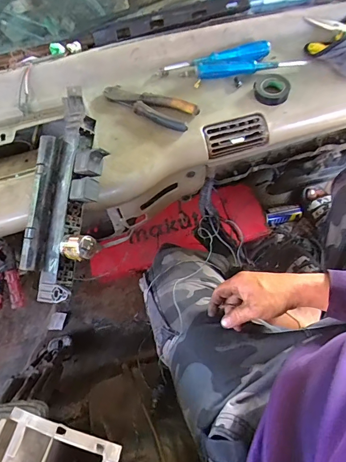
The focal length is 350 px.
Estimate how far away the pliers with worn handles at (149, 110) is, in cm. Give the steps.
Edges: (103, 91), (197, 114)
True size: about 16.2 cm
Size in the image = sqrt((197 - 103)^2 + (114 - 91)^2) = 97 px
Distance from the camera = focal length * true size / size in the image = 350 * 16.2 / 97 = 58.5 cm
